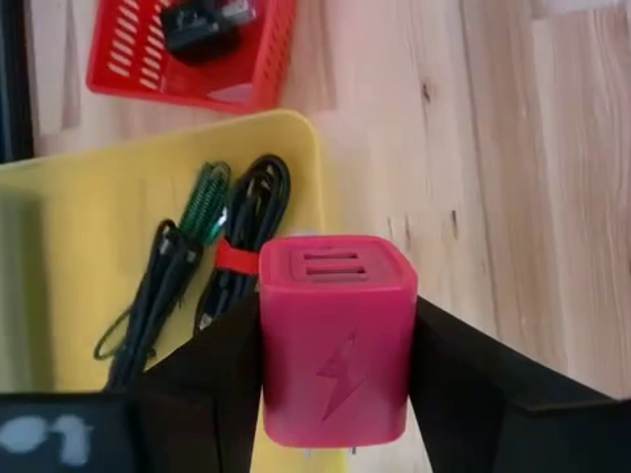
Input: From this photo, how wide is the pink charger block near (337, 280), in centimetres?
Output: 3.0
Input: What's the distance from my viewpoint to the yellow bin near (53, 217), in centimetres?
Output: 33.0
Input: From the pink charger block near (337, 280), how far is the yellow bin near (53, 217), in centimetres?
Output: 31.6
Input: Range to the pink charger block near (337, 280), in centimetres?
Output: 8.5
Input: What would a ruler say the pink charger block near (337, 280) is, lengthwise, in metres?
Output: 0.047
